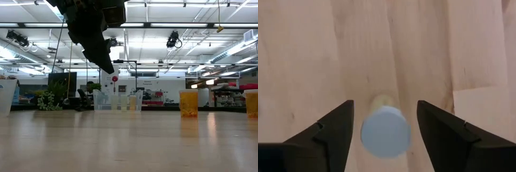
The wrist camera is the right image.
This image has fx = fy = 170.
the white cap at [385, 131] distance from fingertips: 1.9 centimeters
